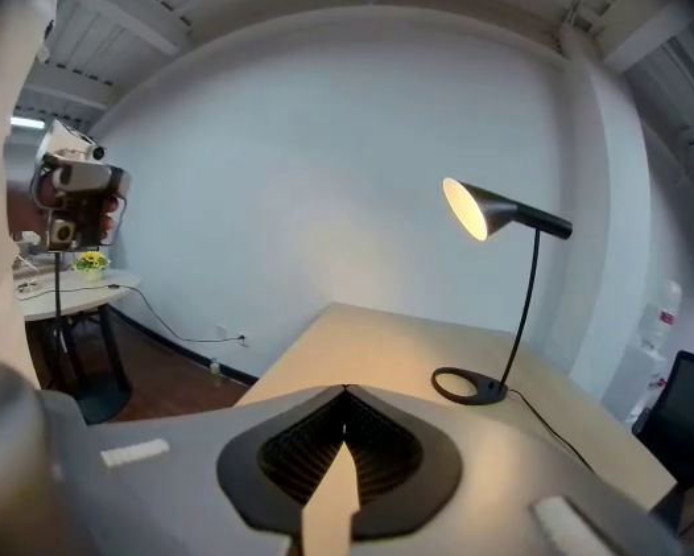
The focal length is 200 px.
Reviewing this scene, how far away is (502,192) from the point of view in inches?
29.57

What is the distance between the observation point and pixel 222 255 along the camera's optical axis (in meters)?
1.078

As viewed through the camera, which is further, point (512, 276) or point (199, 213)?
point (199, 213)

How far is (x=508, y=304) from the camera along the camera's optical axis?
0.814 metres

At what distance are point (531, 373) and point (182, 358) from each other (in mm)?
2203

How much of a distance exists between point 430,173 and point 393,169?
167mm

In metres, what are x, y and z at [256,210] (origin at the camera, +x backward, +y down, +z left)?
(-0.994, -0.362, 0.480)

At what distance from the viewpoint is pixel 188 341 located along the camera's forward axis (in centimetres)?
127.3

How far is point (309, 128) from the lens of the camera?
873 mm

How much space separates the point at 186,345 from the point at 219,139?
58.84 inches

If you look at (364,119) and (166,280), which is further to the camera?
(166,280)

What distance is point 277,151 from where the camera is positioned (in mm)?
922

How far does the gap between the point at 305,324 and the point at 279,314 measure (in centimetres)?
16.2

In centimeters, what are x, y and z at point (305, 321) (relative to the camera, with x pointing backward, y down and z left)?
(-103.4, 23.1, 22.3)

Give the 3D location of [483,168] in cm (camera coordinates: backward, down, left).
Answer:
(-75.3, -51.5, -62.2)

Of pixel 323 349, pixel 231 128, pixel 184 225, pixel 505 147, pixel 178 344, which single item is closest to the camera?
pixel 323 349

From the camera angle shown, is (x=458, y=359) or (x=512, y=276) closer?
(x=458, y=359)

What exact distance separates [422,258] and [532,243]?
57.0cm

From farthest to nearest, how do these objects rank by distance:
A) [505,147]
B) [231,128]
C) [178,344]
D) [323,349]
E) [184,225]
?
1. [178,344]
2. [184,225]
3. [231,128]
4. [505,147]
5. [323,349]

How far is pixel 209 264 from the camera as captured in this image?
111.1 cm

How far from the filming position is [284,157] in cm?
92.1

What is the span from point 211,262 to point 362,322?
3.275ft

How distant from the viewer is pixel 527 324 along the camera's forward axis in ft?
2.632
